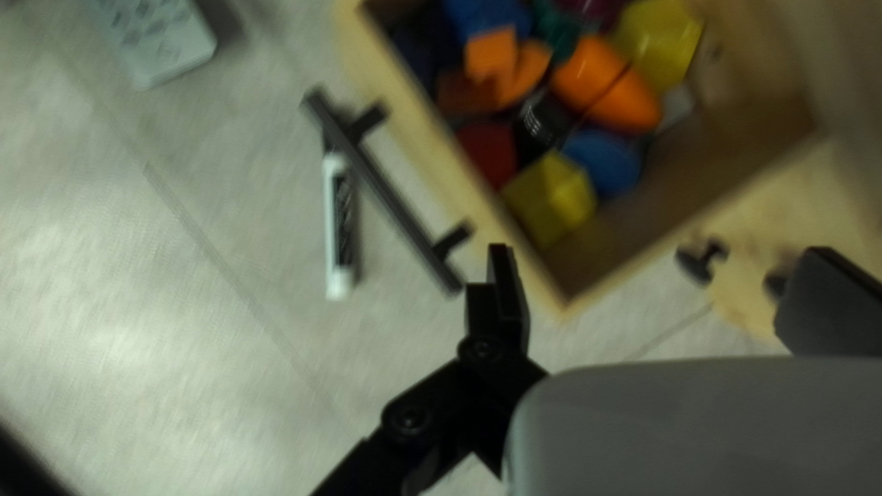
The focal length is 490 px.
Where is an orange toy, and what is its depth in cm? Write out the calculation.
Pixel: (602, 88)
Endpoints: (569, 59), (655, 127)
Apparent size = √((655 − 569)² + (127 − 59)²) = 110 px
Physical size ≈ 6.1 cm
Distance from the camera = focal length × physical size ÷ apparent size = 490 × 6.1 ÷ 110 = 27.2 cm
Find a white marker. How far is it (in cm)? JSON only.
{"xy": [344, 274], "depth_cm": 31.9}
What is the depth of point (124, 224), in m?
0.304
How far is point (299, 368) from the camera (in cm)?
34.3
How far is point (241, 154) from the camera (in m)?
0.308
